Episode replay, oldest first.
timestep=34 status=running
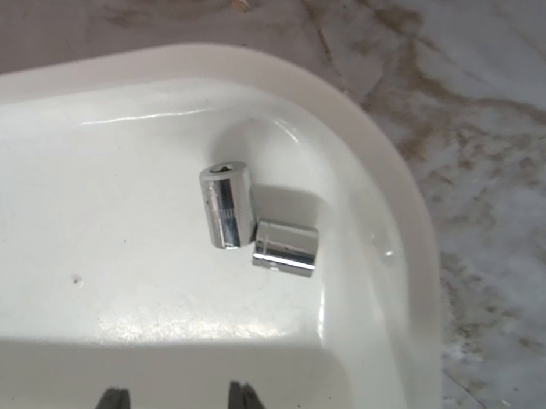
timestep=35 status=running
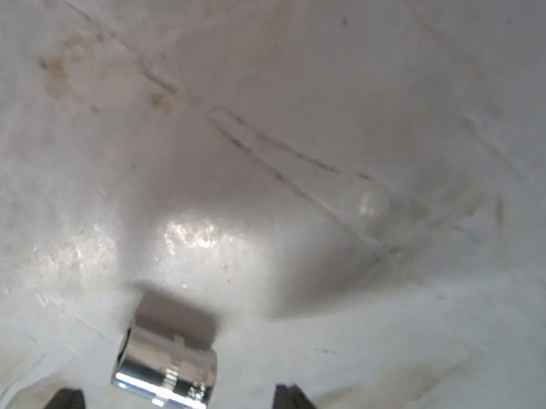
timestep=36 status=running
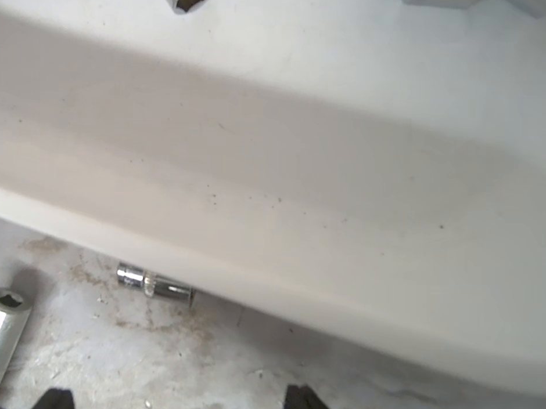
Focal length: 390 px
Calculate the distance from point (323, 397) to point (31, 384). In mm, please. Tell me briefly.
roughly 106mm

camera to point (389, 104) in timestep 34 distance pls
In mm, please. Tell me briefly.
I'd say 141mm.

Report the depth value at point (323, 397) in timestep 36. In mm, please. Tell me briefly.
About 139mm from the camera.

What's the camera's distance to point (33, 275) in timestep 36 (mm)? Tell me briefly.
134mm or so.

